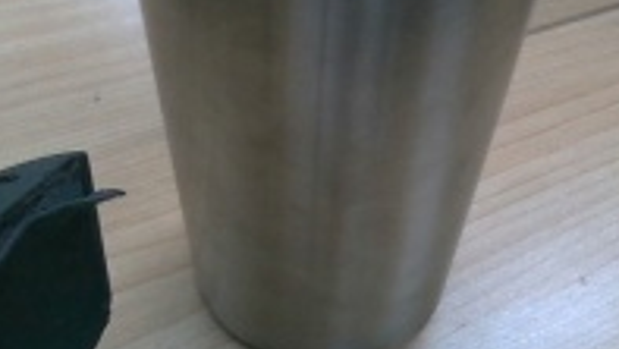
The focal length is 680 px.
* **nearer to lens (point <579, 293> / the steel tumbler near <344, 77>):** steel tumbler near <344, 77>
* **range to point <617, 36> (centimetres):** 32.8
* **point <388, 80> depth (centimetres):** 12.9
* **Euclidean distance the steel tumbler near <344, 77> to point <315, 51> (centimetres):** 0.8
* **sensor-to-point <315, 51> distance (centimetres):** 12.4
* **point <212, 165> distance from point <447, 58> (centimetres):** 5.9
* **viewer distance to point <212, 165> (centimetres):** 15.7
